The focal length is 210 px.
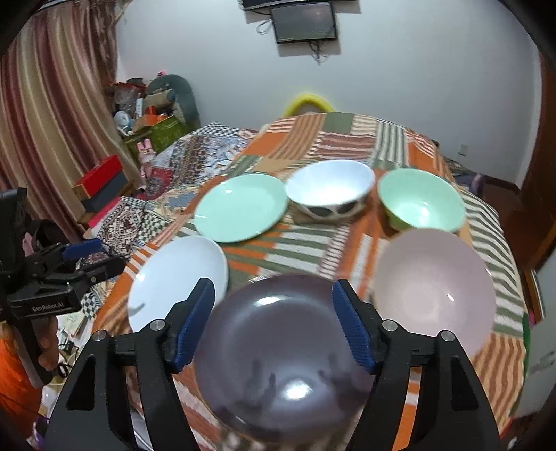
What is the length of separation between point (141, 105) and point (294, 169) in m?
1.634

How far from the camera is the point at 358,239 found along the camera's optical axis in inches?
11.14

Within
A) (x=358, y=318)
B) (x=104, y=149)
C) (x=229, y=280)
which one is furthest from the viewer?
(x=104, y=149)

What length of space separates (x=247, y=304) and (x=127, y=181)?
43.98 inches

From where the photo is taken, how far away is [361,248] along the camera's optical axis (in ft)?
0.891

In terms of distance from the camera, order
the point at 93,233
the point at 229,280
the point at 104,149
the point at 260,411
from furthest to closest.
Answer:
1. the point at 104,149
2. the point at 93,233
3. the point at 229,280
4. the point at 260,411

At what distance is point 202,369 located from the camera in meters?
0.180

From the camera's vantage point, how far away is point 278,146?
0.702 metres

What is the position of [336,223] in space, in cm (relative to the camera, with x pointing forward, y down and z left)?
(31.1, -1.0, -9.6)

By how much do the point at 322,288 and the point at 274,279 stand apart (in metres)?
0.059

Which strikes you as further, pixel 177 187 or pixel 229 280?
pixel 177 187

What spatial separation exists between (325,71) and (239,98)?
67.3 cm

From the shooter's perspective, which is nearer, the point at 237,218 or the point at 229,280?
the point at 229,280

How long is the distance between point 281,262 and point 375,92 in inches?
56.96

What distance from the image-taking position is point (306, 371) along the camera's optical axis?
0.590 ft

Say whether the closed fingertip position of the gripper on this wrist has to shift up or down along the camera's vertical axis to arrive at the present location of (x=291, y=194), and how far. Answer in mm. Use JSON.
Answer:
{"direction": "up", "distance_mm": 93}

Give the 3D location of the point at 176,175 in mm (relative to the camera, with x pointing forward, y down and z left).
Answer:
(903, -254, 441)

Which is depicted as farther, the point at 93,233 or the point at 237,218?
the point at 93,233

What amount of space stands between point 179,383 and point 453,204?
1.477 ft

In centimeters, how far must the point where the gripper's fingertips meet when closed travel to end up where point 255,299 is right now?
12.4

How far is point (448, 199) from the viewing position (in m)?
0.258

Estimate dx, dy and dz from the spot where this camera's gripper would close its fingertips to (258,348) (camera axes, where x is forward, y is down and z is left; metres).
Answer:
(0.075, 0.090, 0.015)

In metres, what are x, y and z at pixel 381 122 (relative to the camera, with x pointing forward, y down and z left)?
(0.620, -0.383, -0.387)

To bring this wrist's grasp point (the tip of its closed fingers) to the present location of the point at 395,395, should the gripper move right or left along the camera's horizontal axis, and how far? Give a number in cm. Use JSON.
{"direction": "right", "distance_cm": 3.5}

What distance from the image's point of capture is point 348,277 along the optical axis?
24.5cm

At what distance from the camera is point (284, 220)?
0.364 metres

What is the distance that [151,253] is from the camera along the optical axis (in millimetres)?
430
